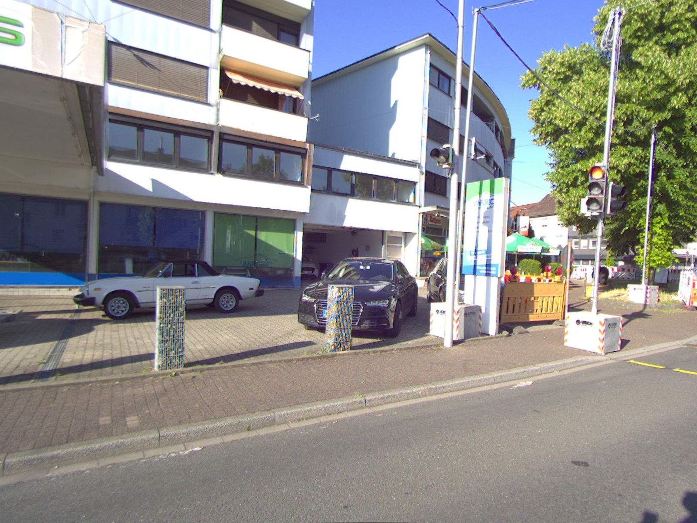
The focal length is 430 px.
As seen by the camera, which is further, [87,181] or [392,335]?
[87,181]

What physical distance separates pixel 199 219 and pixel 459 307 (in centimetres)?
1187

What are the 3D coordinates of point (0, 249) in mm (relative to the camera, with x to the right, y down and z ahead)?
(-10609, -361, 13731)

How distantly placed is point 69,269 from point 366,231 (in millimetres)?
13881

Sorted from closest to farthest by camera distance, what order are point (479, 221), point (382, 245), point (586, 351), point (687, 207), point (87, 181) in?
point (586, 351) → point (479, 221) → point (87, 181) → point (687, 207) → point (382, 245)

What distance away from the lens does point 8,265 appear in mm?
14206

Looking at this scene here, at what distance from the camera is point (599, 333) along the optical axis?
24.3 feet

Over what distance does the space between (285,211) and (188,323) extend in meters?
9.83

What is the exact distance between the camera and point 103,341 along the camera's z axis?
22.6ft

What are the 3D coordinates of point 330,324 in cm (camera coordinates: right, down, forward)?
(-26, 90, 645)

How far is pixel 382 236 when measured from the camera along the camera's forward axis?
21.1 meters

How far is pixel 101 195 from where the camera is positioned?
14.9m

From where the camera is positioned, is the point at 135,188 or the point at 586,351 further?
the point at 135,188

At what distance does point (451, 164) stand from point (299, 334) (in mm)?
3904

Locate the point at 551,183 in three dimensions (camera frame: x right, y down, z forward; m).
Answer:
(8.28, -3.06, 17.08)

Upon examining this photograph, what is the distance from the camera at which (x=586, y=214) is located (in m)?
7.93

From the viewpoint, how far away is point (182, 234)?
16282 mm

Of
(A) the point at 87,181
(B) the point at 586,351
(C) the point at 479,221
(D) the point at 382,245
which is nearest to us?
(B) the point at 586,351

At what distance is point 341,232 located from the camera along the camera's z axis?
25.4 meters

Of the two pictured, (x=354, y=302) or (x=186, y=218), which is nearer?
(x=354, y=302)

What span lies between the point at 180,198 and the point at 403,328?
434 inches

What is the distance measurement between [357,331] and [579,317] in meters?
4.13

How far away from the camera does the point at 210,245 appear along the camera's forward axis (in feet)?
55.0
